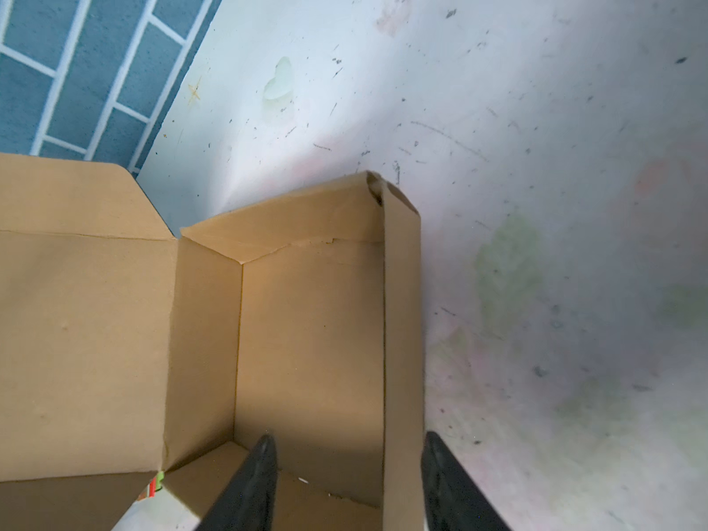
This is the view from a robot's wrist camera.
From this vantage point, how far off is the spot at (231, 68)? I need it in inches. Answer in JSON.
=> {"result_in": 11.5}
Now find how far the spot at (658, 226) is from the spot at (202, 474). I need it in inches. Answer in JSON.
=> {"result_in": 10.3}
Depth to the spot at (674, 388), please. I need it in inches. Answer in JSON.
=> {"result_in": 4.3}
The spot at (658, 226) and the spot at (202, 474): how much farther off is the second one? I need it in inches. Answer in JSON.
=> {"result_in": 2.6}
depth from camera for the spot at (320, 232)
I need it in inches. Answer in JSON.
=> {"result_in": 7.2}
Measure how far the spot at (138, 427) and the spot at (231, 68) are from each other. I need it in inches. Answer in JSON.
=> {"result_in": 11.6}
